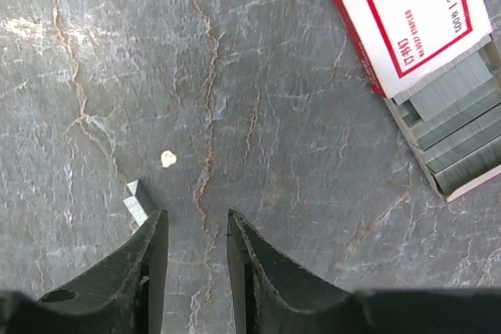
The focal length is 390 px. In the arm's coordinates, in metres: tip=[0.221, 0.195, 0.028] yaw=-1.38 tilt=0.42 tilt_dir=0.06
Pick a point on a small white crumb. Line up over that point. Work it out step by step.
Small white crumb: at (168, 159)
Going straight down, the gripper lands at: (193, 195)
Gap right in the image ≈ -0.010 m
Gap up in the image ≈ 0.016 m
Image right, in the arm's axes = (cos(yaw), sin(yaw)) = (cos(-1.38), sin(-1.38)) = (0.190, -0.982)
Image up, in the arm's axes = (-sin(yaw), cos(yaw)) = (0.982, 0.190)
Move = gap right × image right + gap up × image up = -0.010 × (0.190, -0.982) + 0.016 × (0.982, 0.190) = (0.014, 0.013) m
Target = tip + move = (0.221, 0.195) + (0.014, 0.013) = (0.235, 0.208) m
Distance to move = √(0.014² + 0.013²) = 0.019 m
Lined up to begin with (within 0.02 m)? 0.019 < 0.02, so yes
